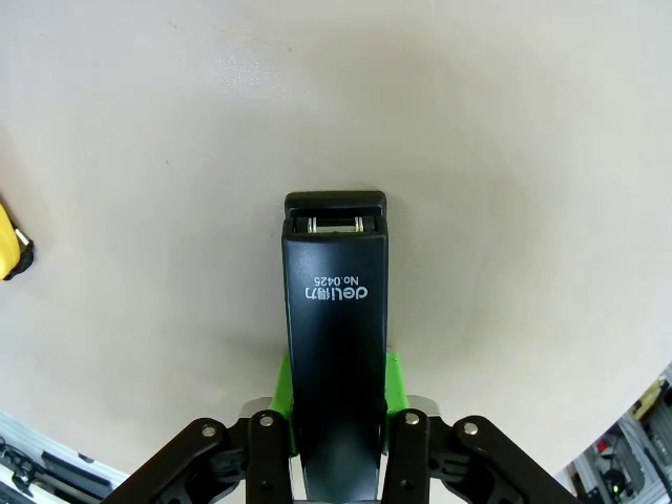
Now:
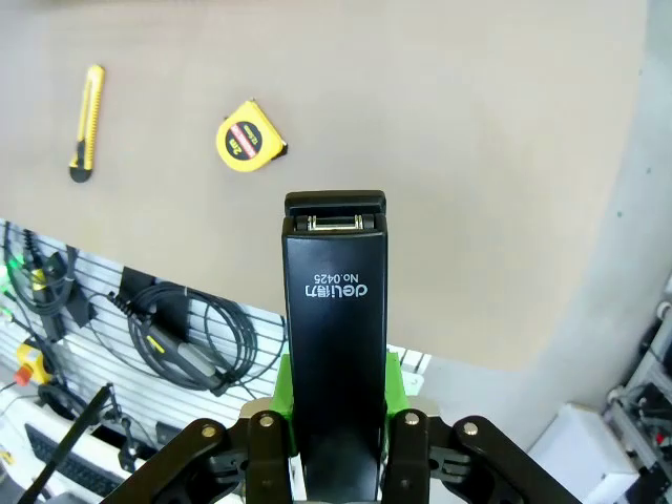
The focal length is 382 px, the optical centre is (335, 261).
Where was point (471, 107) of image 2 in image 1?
[494, 188]
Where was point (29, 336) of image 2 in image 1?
out of view
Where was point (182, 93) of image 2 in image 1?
out of view
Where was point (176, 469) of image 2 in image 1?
on the gripper
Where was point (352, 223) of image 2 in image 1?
moved
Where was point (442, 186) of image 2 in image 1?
hidden
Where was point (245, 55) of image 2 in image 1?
out of view
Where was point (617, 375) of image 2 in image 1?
hidden
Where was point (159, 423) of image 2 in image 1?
[45, 453]
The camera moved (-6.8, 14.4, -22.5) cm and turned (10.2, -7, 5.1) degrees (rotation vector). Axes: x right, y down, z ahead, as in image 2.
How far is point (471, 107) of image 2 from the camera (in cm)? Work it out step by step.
In image 1: (494, 188)
Lens distortion: too large to triangulate
Depth by eye ≈ 34.4 cm
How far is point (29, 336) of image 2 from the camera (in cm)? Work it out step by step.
In image 1: out of view, so can't triangulate
Depth by eye ≈ 64.8 cm
